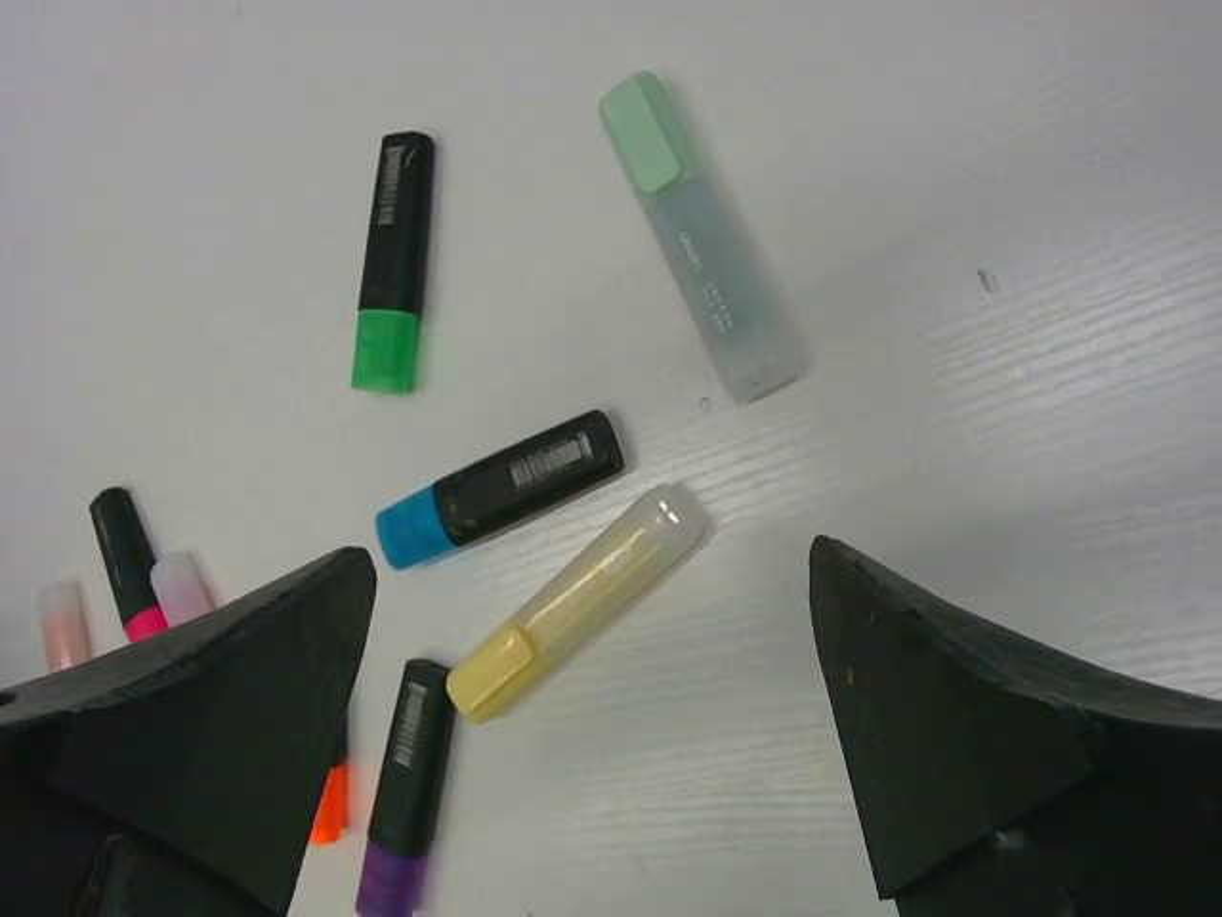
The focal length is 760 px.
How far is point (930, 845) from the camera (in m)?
0.092
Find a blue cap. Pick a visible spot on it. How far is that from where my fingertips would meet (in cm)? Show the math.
Where the fingertips would meet: at (587, 561), depth ≈ 14.9 cm
Blue cap: at (413, 535), depth ≈ 29.0 cm
Forward = object depth - fingertip depth = 29.0 - 14.9 = 14.1 cm
Right of the fingertips ≈ -7.2 cm
Down from the fingertips ≈ 0.9 cm
Straight-line distance = √(forward² + right² + down²) = √(14.1² + (-7.2)² + 0.9²) = 15.9 cm
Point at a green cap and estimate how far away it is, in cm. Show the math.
Position in the image: (652, 142)
Edges: (616, 148), (679, 117)
Apparent size = √((679 - 616)² + (148 - 117)²) = 70 px
True size ≈ 2.3 cm
Depth = focal length · true size / apparent size = 760 · 2.3 / 70 = 25.0 cm
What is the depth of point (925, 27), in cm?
22.5
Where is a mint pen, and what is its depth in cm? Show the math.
Position in the image: (757, 362)
Edges: (622, 80), (771, 390)
Apparent size = √((771 - 622)² + (390 - 80)²) = 344 px
True size ≈ 11.6 cm
Depth = focal length · true size / apparent size = 760 · 11.6 / 344 = 25.6 cm
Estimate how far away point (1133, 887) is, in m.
0.061
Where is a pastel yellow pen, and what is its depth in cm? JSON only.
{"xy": [655, 533], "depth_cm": 25.1}
